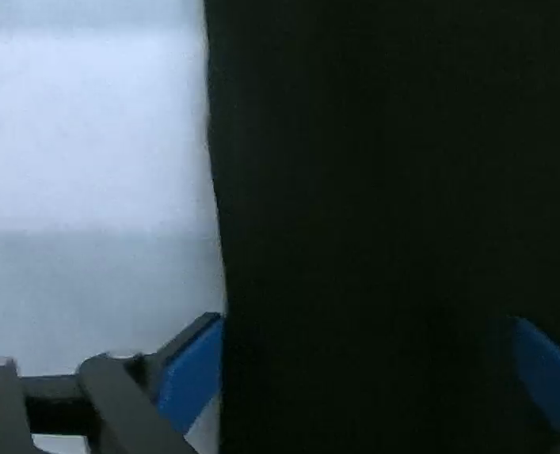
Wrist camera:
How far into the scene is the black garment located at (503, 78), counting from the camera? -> about 20.9 centimetres
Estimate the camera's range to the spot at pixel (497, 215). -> about 19.1 centimetres
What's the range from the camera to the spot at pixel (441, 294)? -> about 18.0 centimetres
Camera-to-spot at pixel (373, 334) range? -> about 17.4 centimetres
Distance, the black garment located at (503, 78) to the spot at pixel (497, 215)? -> about 5.7 centimetres
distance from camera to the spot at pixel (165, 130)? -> about 19.5 centimetres
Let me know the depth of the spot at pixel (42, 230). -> about 18.0 centimetres
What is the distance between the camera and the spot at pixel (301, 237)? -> about 18.4 centimetres
